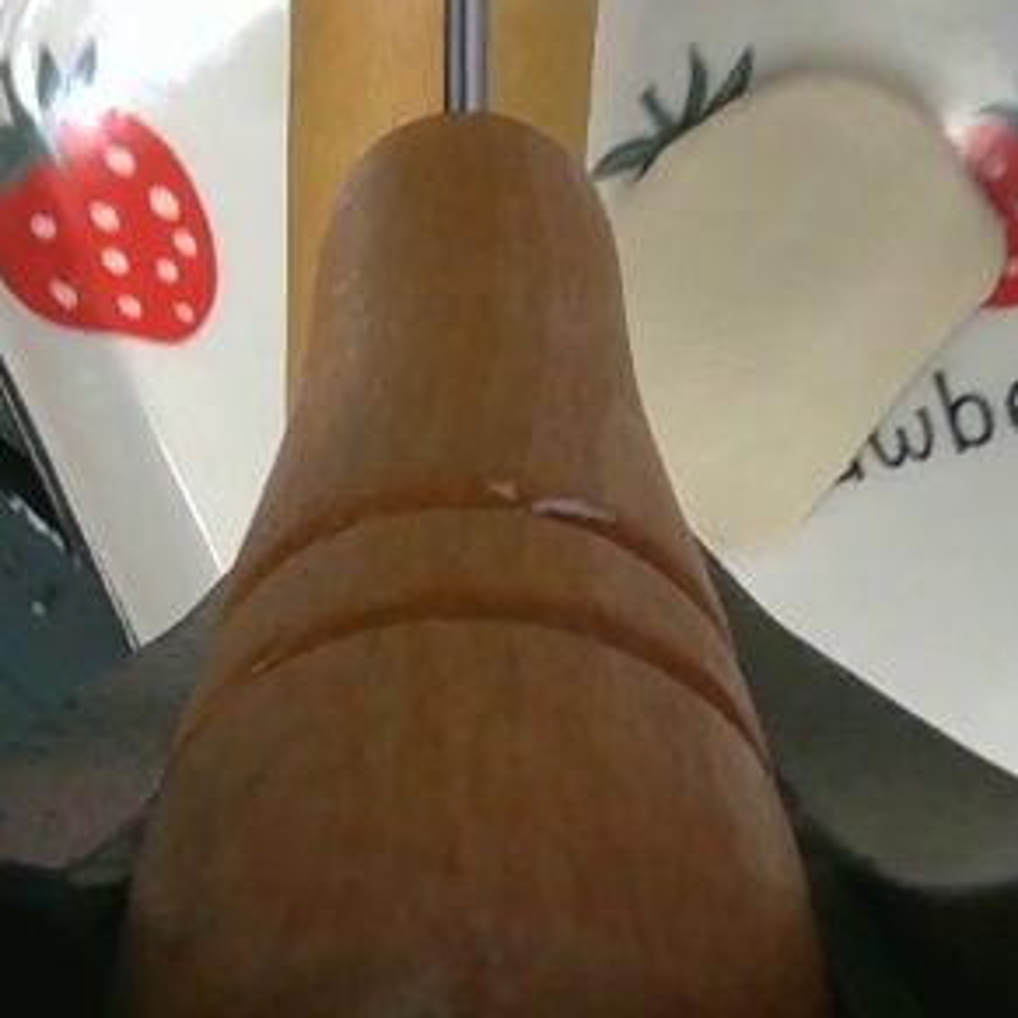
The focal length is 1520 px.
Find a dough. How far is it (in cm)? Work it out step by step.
Location: (806, 225)
Endpoints: (641, 182), (898, 394)
Size in pixels = √((898 − 641)² + (394 − 182)²) = 333 px
Real size ≈ 6.3 cm
Distance = focal length × real size / size in pixels = 1520 × 6.3 / 333 = 28.8 cm
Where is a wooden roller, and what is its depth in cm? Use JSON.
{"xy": [467, 981], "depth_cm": 5.9}
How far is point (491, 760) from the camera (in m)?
0.07
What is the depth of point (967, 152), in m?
0.27
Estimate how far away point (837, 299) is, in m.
0.28
